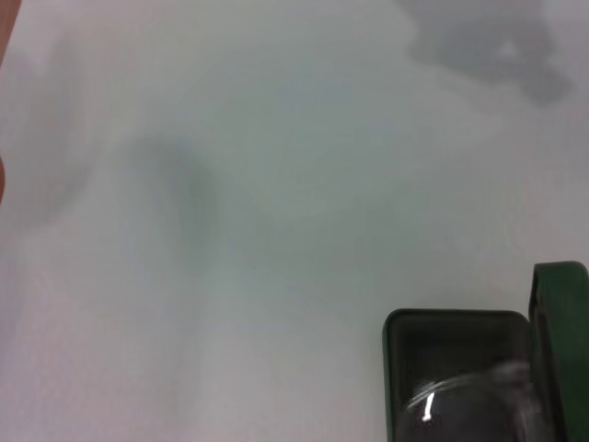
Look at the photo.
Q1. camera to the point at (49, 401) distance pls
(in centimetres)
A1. I'd estimate 23.4 centimetres.

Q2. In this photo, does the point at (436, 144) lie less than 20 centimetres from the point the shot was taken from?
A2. no

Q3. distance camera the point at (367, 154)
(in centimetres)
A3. 28.5 centimetres, roughly.

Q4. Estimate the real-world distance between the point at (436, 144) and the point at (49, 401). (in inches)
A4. That's roughly 8.5 inches.

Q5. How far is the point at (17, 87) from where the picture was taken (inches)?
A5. It's roughly 11.9 inches from the lens.

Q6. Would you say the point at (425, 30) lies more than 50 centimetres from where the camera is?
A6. no

